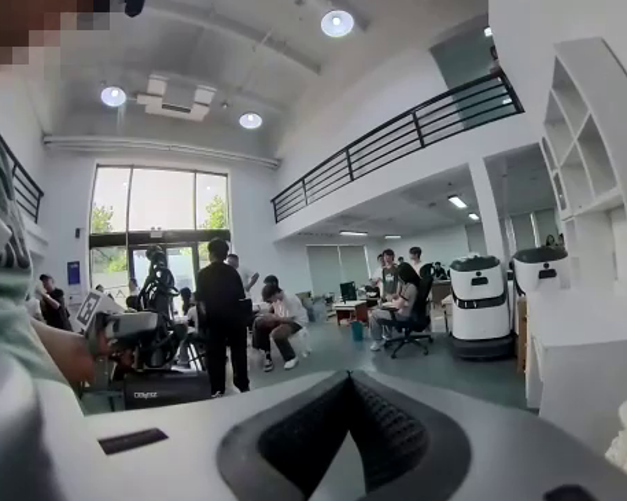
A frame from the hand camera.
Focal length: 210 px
<question>Find the depth of point (465, 341).</question>
<answer>1.63 m</answer>
<question>Find the depth of point (198, 354).</question>
<answer>3.05 m</answer>
<question>Find the depth of point (264, 364).</question>
<answer>2.68 m</answer>
